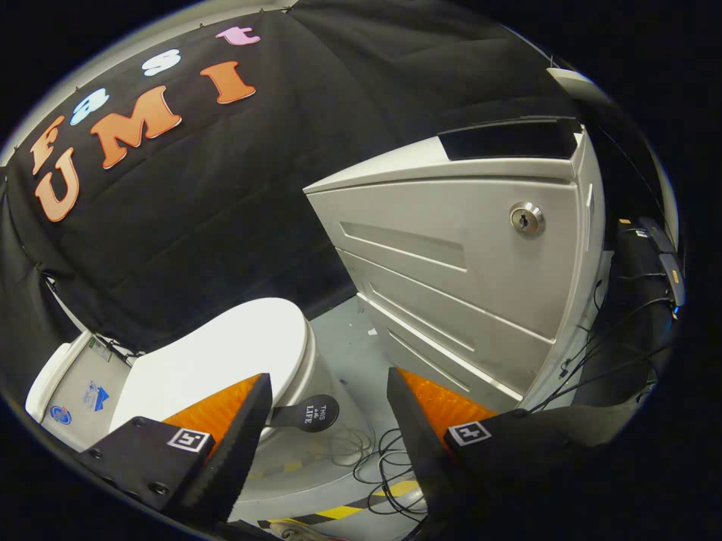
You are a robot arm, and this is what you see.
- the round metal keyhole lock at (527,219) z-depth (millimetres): 108
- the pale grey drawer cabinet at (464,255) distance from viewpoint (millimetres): 180
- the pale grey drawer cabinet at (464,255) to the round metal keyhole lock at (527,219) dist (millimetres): 75
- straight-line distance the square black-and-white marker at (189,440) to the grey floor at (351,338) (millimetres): 989
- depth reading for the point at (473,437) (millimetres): 62
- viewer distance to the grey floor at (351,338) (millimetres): 1004
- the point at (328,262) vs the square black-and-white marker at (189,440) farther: point at (328,262)
